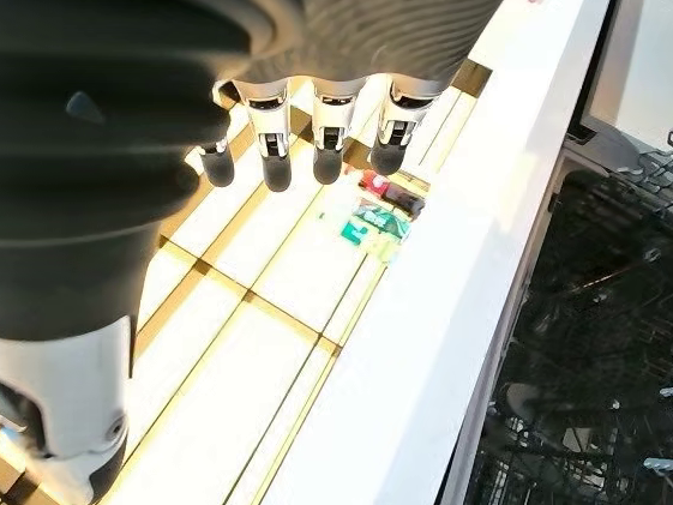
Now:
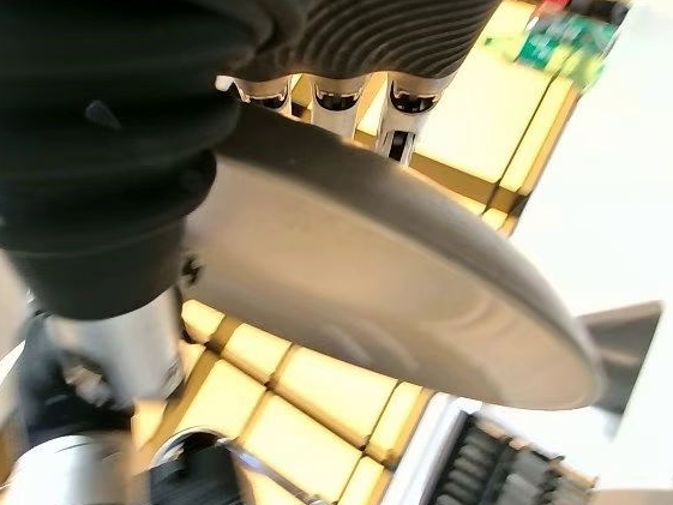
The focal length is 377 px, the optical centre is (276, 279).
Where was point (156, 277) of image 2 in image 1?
on the gripper
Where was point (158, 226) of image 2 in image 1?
on the gripper
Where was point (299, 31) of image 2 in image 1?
on the gripper
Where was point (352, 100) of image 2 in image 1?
on the gripper
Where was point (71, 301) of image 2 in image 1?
on the gripper
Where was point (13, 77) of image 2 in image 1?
on the gripper
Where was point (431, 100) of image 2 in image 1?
on the gripper
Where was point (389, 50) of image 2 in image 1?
on the gripper
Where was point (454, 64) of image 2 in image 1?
on the gripper
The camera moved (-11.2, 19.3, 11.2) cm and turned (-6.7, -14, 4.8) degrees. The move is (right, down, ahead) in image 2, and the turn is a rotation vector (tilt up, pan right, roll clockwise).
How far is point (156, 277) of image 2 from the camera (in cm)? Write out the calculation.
Same point in image 1: it moves with the camera, so can't triangulate
Depth ≈ 8.3 cm
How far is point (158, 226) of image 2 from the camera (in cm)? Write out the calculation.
Same point in image 1: it moves with the camera, so can't triangulate
Depth ≈ 6.7 cm
